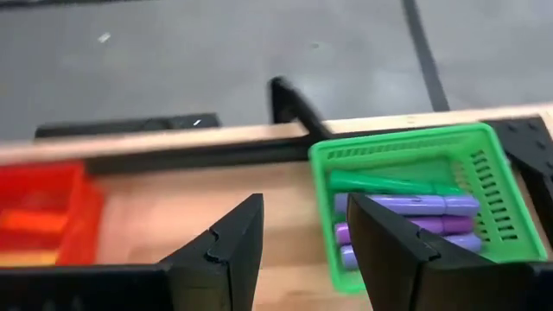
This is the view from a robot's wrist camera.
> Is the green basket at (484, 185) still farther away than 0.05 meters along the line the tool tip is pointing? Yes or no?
Yes.
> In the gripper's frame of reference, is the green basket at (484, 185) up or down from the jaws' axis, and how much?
Down by 0.054 meters.
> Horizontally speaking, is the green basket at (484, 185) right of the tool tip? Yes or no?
Yes.
